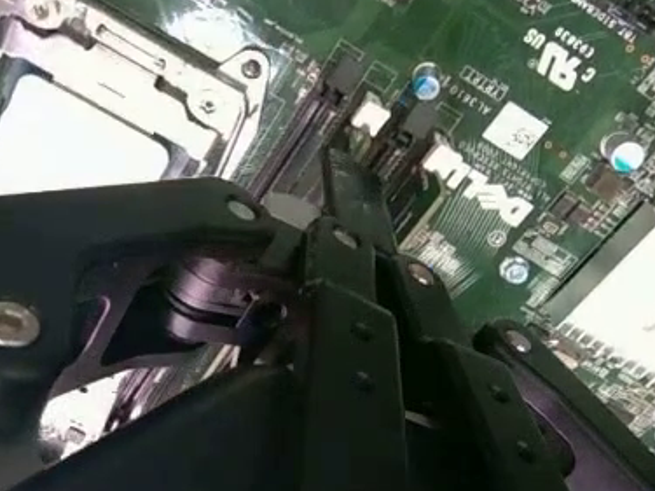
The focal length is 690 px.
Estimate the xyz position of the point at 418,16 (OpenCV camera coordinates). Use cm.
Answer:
(2.2, -5.5, 16.7)

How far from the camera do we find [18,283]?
0.254 ft

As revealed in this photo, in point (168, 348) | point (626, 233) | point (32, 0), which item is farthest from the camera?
point (626, 233)

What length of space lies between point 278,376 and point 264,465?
16mm

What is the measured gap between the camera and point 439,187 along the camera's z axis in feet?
0.527

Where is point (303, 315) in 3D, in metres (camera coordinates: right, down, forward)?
(-0.004, 0.010, 0.101)

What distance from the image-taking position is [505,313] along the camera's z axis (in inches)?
8.24

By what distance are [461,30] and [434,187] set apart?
40mm

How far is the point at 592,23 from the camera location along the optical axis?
6.58 inches

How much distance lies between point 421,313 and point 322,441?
0.051 metres

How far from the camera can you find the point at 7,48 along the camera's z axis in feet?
0.549

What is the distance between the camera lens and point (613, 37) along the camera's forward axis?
169 millimetres

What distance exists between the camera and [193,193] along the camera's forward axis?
11.5 cm

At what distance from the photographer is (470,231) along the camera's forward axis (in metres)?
0.196

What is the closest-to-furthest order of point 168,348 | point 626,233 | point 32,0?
1. point 168,348
2. point 32,0
3. point 626,233

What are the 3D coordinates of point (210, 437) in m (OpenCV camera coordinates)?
(-0.013, 0.021, 0.077)

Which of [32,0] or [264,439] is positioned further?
[32,0]

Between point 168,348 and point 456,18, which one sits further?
point 456,18

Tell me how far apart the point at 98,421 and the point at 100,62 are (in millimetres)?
129

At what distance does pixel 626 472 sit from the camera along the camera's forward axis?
4.11 inches

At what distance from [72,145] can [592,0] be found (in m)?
0.134

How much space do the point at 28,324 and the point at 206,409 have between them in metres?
0.022
